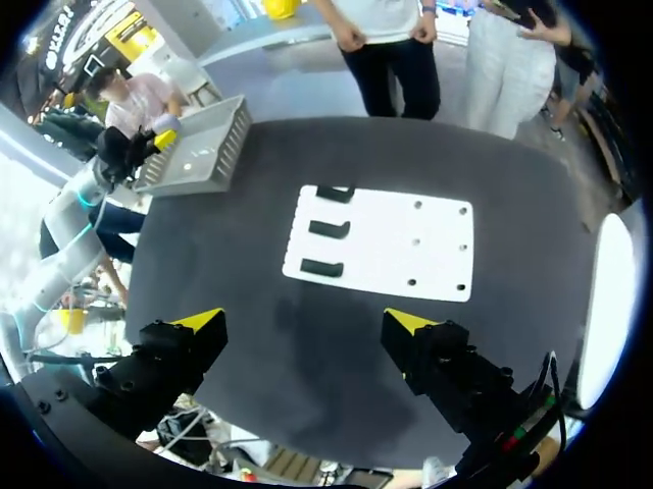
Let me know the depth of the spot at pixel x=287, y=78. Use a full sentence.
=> The spot at pixel x=287, y=78 lies at roughly 149.1 cm from the camera.
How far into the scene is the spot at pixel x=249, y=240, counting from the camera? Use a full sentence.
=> From where the picture was taken, the spot at pixel x=249, y=240 is about 37.7 cm away.
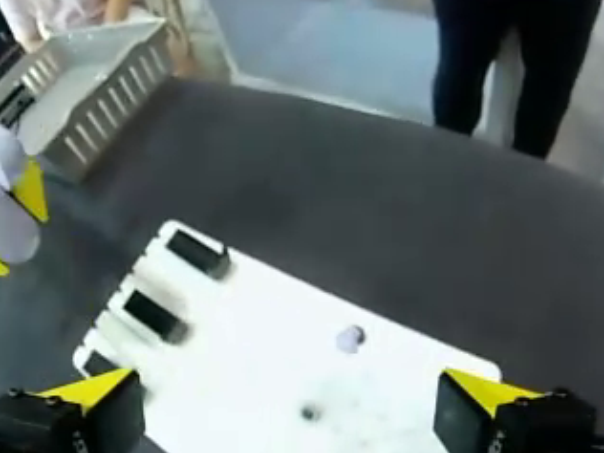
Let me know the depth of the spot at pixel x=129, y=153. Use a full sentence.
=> The spot at pixel x=129, y=153 lies at roughly 43.4 cm from the camera.
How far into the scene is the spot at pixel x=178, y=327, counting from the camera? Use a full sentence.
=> From where the picture was taken, the spot at pixel x=178, y=327 is about 28.2 cm away.
